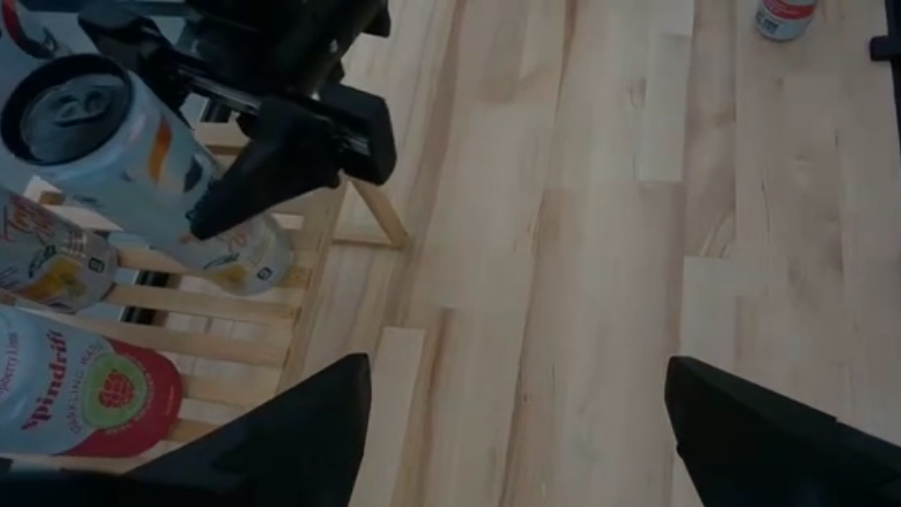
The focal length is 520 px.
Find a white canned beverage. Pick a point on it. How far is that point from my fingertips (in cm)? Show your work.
Where the fingertips would meet: at (529, 386), depth ≈ 11.0 cm
White canned beverage: at (44, 259), depth ≈ 30.8 cm
Forward = object depth - fingertip depth = 30.8 - 11.0 = 19.8 cm
Right of the fingertips ≈ -27.2 cm
Down from the fingertips ≈ -4.0 cm
Total distance = √(forward² + right² + down²) = √(19.8² + (-27.2)² + (-4.0)²) = 33.9 cm
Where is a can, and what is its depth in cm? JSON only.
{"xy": [89, 127], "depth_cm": 20.4}
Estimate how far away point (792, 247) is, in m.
0.49
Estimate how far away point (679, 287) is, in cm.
48.7
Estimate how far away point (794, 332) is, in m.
0.46
